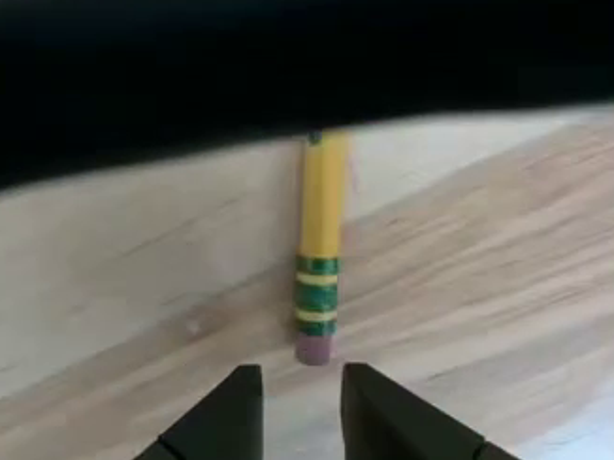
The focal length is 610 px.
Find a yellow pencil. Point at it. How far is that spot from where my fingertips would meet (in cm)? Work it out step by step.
Where the fingertips would meet: pixel (307, 394), depth ~ 11.0 cm
Yellow pencil: pixel (324, 170), depth ~ 10.6 cm
Forward = object depth - fingertip depth = 10.6 - 11.0 = -0.4 cm
Right of the fingertips ~ 0.3 cm
Down from the fingertips ~ -3.9 cm
Straight-line distance = sqrt(forward**2 + right**2 + down**2) = sqrt((-0.4)**2 + 0.3**2 + (-3.9)**2) = 3.9 cm
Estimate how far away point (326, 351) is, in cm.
11.6
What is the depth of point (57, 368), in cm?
11.3
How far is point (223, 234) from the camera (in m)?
0.110
